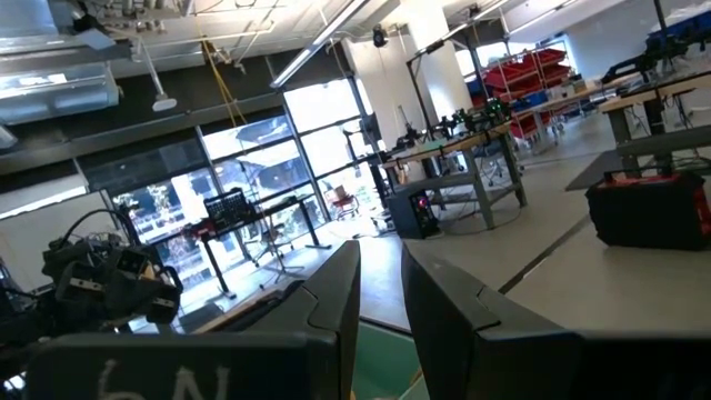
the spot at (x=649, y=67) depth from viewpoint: 8ft.
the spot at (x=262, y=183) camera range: 17ft.
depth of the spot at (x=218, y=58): 16ft.
